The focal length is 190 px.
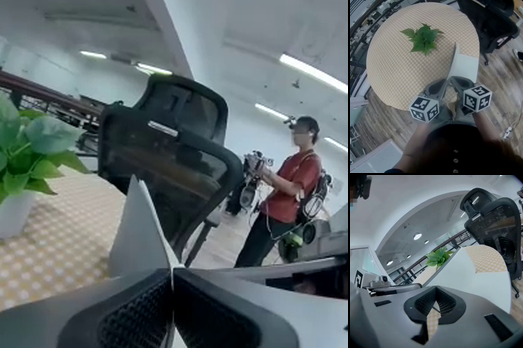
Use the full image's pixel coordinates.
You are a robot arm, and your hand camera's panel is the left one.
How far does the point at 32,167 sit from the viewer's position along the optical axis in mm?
219

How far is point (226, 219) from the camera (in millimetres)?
3731

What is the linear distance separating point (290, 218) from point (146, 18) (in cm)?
394.0

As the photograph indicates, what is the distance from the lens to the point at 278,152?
16.190ft

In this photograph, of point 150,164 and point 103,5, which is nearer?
point 150,164

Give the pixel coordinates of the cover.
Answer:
(139, 231)

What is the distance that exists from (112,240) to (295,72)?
4.519 metres

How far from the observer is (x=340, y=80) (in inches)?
84.81

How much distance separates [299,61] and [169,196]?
2.966 meters

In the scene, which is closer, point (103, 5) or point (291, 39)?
point (291, 39)

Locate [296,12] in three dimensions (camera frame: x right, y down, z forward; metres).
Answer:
(1.789, -2.331, 2.043)

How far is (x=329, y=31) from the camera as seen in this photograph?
6.720 feet

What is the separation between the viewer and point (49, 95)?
0.984 m

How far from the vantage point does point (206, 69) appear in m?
3.519

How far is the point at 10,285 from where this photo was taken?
169 mm

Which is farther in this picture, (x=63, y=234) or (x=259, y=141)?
(x=259, y=141)

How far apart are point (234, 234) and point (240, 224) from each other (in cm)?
81.7

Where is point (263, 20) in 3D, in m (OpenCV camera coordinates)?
(1.465, -2.498, 2.504)
